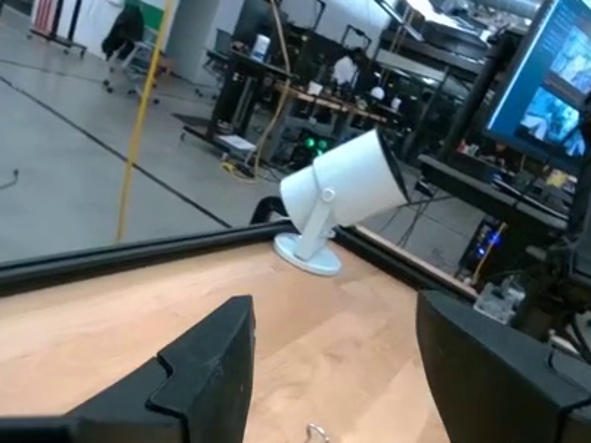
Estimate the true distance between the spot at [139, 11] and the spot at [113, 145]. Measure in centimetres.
226.2 centimetres

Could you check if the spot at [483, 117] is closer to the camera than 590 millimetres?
no

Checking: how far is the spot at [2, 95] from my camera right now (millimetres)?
3668 millimetres

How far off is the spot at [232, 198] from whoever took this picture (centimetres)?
358.1 centimetres

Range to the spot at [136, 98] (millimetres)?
5371 millimetres

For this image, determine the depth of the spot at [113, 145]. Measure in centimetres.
360.1 centimetres

